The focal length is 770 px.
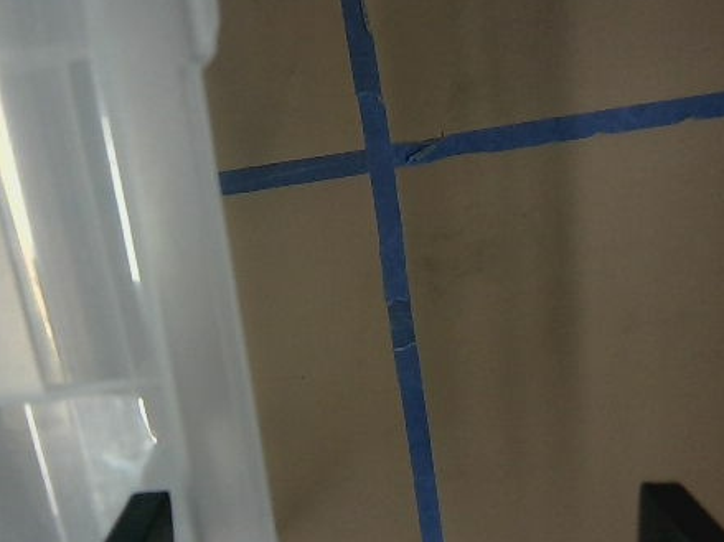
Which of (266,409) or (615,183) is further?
(266,409)

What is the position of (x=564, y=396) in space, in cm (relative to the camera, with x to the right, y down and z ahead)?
(9.0, 5.5, 34.6)

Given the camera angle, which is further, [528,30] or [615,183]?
[615,183]

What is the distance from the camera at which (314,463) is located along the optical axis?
35.4 centimetres

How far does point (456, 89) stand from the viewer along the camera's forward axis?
0.964 feet

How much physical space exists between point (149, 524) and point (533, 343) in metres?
0.231

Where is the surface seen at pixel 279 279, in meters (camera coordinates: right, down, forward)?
(-0.034, 0.003, 0.320)

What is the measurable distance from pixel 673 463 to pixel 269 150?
234 mm

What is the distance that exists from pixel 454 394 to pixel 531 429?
4.0cm

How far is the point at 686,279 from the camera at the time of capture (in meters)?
0.328

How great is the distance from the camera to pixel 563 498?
36.6cm

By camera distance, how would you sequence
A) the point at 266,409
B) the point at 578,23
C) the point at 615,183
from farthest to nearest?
the point at 266,409 → the point at 615,183 → the point at 578,23

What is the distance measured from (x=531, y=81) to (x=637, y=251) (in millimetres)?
86

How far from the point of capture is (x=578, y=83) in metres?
0.295

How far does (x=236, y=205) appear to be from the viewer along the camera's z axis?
0.307m

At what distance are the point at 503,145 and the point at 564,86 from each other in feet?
0.105

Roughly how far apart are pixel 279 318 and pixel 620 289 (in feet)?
0.476

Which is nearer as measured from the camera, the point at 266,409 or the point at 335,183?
the point at 335,183

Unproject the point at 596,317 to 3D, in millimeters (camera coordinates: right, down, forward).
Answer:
(100, 20, 332)

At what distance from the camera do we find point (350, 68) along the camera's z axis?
289mm

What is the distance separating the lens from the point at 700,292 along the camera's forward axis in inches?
13.00

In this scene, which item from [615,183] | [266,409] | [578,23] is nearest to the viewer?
[578,23]

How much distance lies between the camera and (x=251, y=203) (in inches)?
12.10
